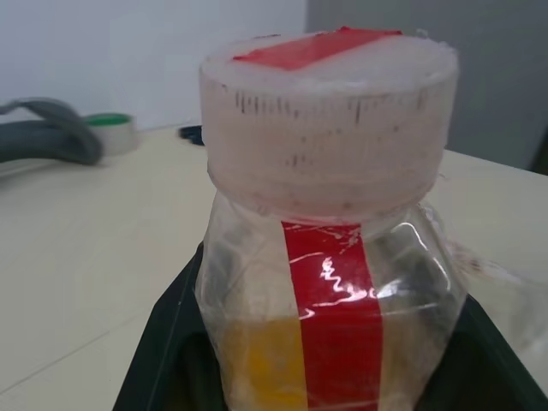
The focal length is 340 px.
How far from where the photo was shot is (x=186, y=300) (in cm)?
6.7

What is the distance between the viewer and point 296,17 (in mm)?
800

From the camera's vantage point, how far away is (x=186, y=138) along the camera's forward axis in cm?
58.3

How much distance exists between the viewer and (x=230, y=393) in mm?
64

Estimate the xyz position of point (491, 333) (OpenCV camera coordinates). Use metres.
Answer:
(0.042, 0.024, 0.064)

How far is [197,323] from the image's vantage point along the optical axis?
6.1 centimetres

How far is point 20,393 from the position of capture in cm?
19.0

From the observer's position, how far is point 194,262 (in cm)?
7.8

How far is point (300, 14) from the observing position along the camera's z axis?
80.3 centimetres

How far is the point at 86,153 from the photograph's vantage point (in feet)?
1.47
